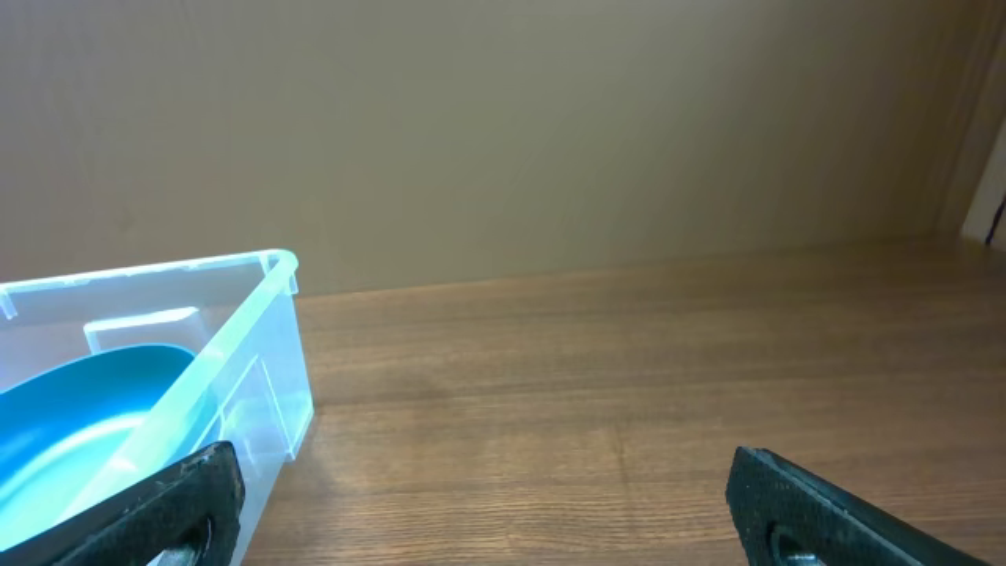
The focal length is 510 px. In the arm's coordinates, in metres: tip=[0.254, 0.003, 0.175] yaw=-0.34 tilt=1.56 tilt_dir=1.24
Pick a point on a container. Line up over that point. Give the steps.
Container: pixel (208, 307)
Going straight down, the gripper lands: below the picture
Gap right in the picture ~ -0.248 m
Gap up in the picture ~ 0.288 m
Picture right, in the arm's axes = (cos(yaw), sin(yaw)) = (cos(-0.34), sin(-0.34)) = (0.943, -0.333)
Picture up, in the arm's axes = (-sin(yaw), cos(yaw)) = (0.333, 0.943)
Move = gap right * picture right + gap up * picture up = -0.248 * (0.943, -0.333) + 0.288 * (0.333, 0.943) = (-0.138, 0.354) m
New position = tip + move = (0.254, 0.003) + (-0.138, 0.354) = (0.116, 0.357) m
Distance to move = sqrt((-0.138)**2 + 0.354**2) = 0.380 m
Already lined up (within 0.02 m)? 0.380 >= 0.02, so no
